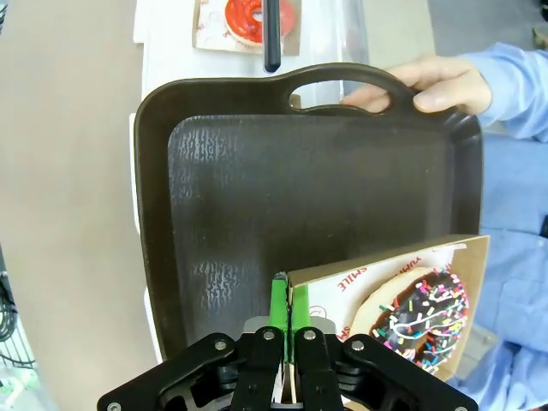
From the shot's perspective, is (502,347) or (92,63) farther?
(502,347)

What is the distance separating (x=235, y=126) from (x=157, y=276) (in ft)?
0.34

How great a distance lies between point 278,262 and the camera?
0.21 m

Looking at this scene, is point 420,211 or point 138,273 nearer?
point 420,211

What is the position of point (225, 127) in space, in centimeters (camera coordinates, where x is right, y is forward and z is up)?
(-3.1, 18.6, 5.4)

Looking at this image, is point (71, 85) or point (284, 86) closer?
point (284, 86)

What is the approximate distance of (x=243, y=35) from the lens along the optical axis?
0.36 metres

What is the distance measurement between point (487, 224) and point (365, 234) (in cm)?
41.5

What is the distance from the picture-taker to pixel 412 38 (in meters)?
0.48

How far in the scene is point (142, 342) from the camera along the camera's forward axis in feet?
1.38

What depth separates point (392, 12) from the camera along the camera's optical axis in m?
0.46

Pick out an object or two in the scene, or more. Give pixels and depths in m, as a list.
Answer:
- sprinkled chocolate donut (418, 319): 0.154 m
- cardboard tray (377, 274): 0.172 m

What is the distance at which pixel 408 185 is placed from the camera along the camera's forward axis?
230mm

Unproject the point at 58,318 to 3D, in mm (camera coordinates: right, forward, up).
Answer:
(-336, 379, -164)

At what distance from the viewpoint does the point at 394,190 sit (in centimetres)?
22.6

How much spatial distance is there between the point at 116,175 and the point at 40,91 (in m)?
0.18

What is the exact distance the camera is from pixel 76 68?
1.103 feet

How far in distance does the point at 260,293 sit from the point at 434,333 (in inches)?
4.57
